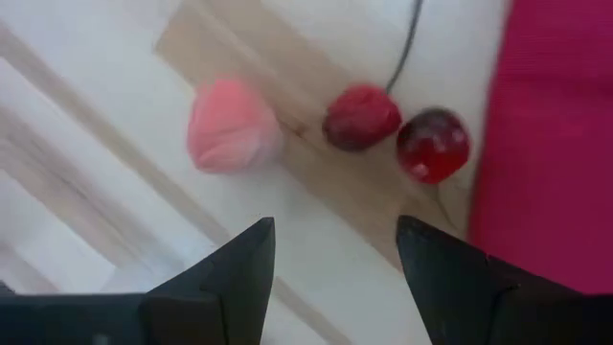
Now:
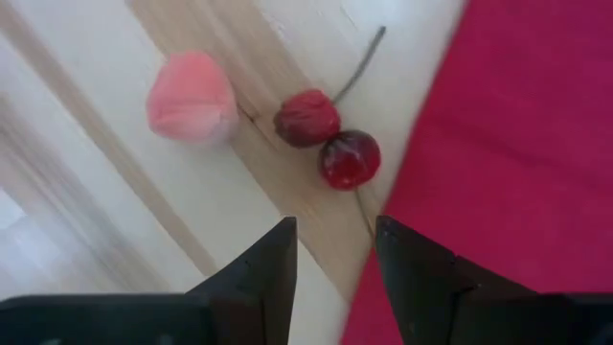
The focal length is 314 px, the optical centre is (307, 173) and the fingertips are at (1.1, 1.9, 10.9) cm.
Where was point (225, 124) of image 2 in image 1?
[269, 146]
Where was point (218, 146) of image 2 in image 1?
[267, 168]
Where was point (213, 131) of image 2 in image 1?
[257, 156]
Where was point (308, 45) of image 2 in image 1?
[340, 34]
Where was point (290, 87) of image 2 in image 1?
[331, 87]
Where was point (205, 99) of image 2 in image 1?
[243, 124]
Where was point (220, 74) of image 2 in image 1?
[254, 95]
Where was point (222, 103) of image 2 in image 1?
[262, 125]
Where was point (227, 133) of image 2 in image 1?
[273, 154]
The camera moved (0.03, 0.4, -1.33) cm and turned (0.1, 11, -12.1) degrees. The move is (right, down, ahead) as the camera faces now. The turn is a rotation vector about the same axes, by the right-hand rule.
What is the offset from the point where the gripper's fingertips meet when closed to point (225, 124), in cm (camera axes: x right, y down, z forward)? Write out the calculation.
In image 1: (269, 146)
Lens distortion: small
With the camera's turn undone = (269, 146) rotated by (-0.1, -11, 12.1) degrees = (213, 131)
Disparity in x = 213 - 225 = -12 px
Pixels from centre = 213 - 307 = -94 px
Depth = (focal length · move right - pixels from centre · move ahead) / disparity = (314 · 0.03 - (-94) · (-1.33)) / (-12) = (9.42 - 125.02) / (-12) = -115.6 / (-12) = 9.6 cm
Right of the camera = (x - centre x) · depth / focal length = (225 - 307) · 9.6 / 314 = -2.5 cm
Down from the camera = (y - centre y) · depth / focal length = (124 - 173) · 9.6 / 314 = -1.5 cm
Offset = (right, down, depth) - fingertips = (-2.5, -1.5, 9.6) - (1.1, 1.9, 10.9) = (-3.6, -3.4, -1.3) cm
Between the fingers? no
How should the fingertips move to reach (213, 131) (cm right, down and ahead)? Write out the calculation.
In image 1: (257, 156)
Lens distortion: small
With the camera's turn undone = (257, 156) rotated by (-0.1, -11, 12.1) degrees = (198, 139)
Disparity in x = 198 - 213 = -15 px
Pixels from centre = 198 - 307 = -109 px
Depth = (focal length · move right - pixels from centre · move ahead) / disparity = (314 · 0.03 - (-109) · (-1.33)) / (-15) = (9.42 - 144.97) / (-15) = -135.55 / (-15) = 9.0 cm
Right of the camera = (x - centre x) · depth / focal length = (213 - 307) · 9.0 / 314 = -2.7 cm
Down from the camera = (y - centre y) · depth / focal length = (131 - 173) · 9.0 / 314 = -1.2 cm
Offset = (right, down, depth) - fingertips = (-2.7, -1.2, 9.0) - (1.1, 1.9, 10.9) = (-3.8, -3.1, -1.9) cm
Between the fingers? no
